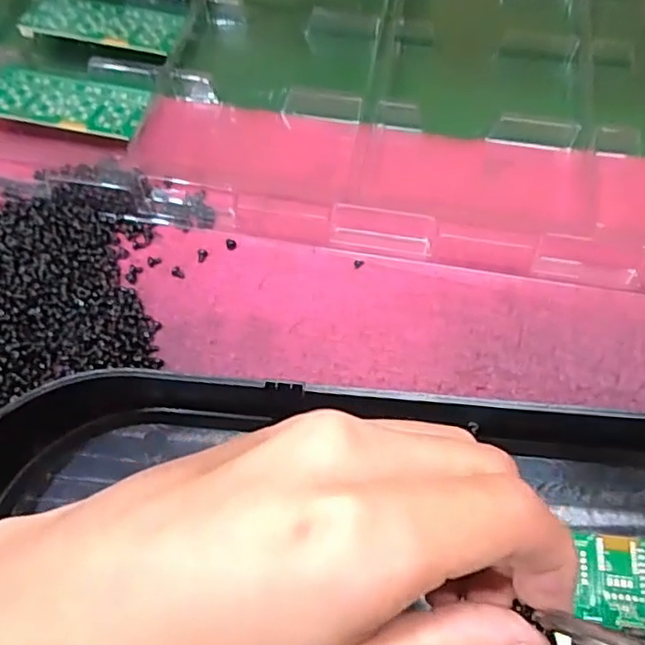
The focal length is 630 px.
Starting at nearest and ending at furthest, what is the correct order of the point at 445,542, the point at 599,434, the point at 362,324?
the point at 445,542, the point at 599,434, the point at 362,324

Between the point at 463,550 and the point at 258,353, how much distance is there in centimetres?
18.1

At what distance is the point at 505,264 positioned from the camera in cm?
31.3

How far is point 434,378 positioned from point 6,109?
0.882 feet

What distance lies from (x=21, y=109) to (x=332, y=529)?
0.321 m

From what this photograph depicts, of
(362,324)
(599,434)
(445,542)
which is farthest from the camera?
(362,324)

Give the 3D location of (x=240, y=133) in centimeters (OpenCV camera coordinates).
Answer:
(-4.7, -10.7, 35.6)

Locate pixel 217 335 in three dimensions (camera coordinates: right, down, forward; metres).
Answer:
(-0.050, 0.006, 0.299)

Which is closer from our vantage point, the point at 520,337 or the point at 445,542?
the point at 445,542

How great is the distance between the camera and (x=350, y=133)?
351 mm

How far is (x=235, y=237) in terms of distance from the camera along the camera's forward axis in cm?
32.2

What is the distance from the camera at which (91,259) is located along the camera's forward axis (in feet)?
1.026

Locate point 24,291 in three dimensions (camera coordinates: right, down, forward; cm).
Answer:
(-14.2, -1.5, 29.8)

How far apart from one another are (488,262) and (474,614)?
19.8 centimetres

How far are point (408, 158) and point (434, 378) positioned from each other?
12.9cm

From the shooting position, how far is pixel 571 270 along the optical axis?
310 mm

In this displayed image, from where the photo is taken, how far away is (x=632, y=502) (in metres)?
0.256

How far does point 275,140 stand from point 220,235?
2.71 inches

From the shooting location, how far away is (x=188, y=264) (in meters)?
0.316

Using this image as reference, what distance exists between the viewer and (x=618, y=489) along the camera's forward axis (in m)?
0.259

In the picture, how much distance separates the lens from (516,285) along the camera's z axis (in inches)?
12.12

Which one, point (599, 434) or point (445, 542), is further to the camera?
point (599, 434)
